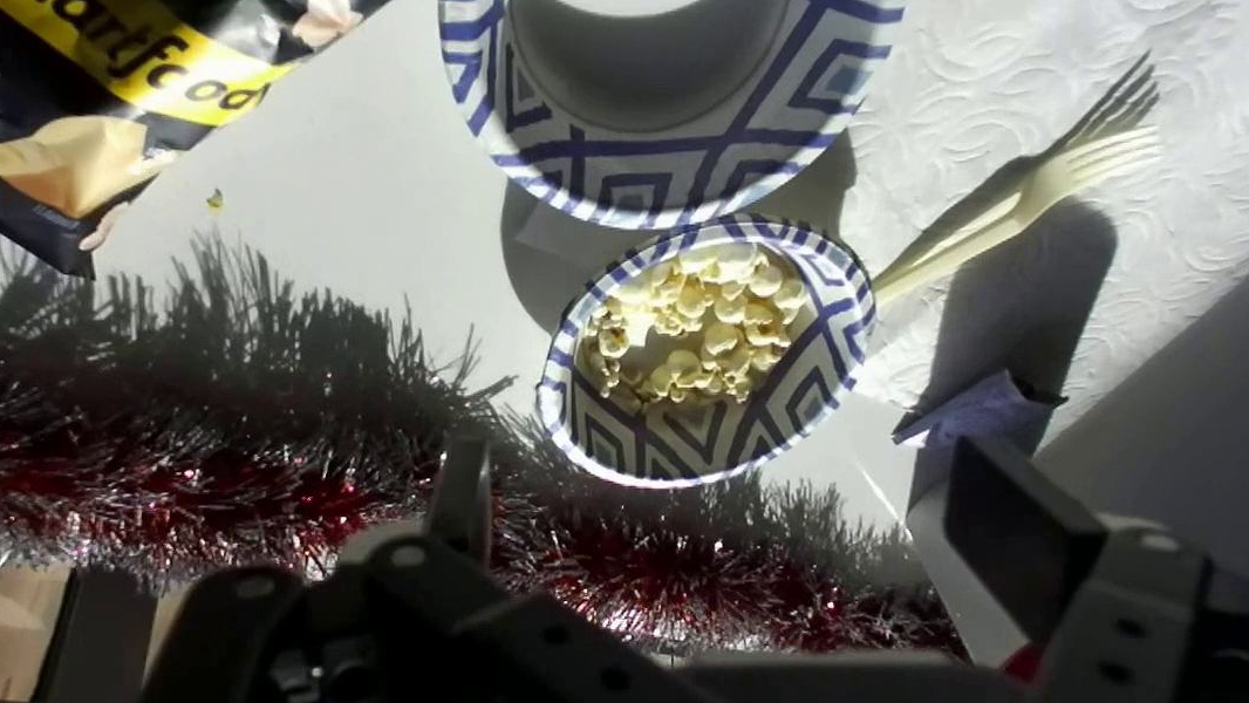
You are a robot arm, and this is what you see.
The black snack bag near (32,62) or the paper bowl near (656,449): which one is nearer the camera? black snack bag
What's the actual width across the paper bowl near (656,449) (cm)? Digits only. 14.4
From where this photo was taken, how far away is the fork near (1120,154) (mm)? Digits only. 365
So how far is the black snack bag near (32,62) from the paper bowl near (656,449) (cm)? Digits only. 27.9
